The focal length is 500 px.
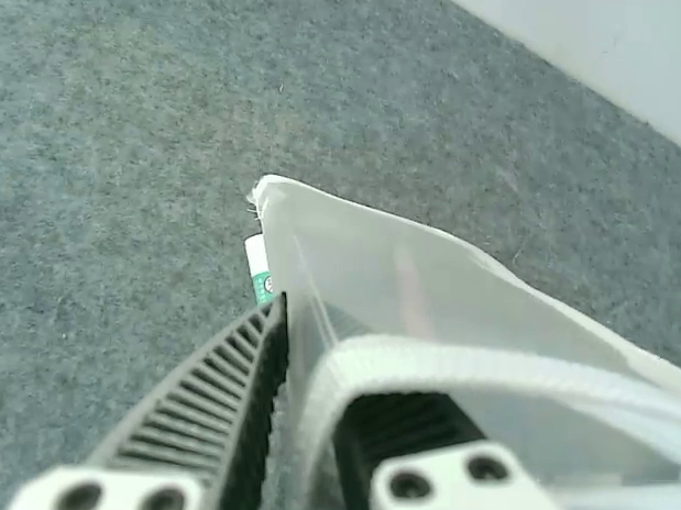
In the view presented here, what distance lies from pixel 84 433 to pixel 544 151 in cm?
39.1

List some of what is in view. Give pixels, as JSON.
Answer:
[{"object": "pouch", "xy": [431, 287]}]

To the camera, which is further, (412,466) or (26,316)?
(26,316)

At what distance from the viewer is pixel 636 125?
46.8 cm

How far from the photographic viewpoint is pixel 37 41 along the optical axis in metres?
0.333

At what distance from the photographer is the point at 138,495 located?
69 mm

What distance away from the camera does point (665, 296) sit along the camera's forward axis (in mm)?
395

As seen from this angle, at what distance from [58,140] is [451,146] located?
0.911 ft

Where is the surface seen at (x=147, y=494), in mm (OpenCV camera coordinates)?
(-27, 33, 70)

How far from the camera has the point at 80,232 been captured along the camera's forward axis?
290 millimetres

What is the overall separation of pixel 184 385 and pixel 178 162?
0.252 m

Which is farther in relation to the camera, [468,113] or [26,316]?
[468,113]

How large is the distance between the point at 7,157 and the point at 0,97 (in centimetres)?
4.5

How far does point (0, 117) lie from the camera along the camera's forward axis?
1.003 feet

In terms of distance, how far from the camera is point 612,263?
39.3cm

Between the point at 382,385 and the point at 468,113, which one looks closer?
the point at 382,385

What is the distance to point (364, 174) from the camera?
362mm

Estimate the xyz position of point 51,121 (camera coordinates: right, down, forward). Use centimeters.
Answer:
(-18.1, -8.4, 31.3)
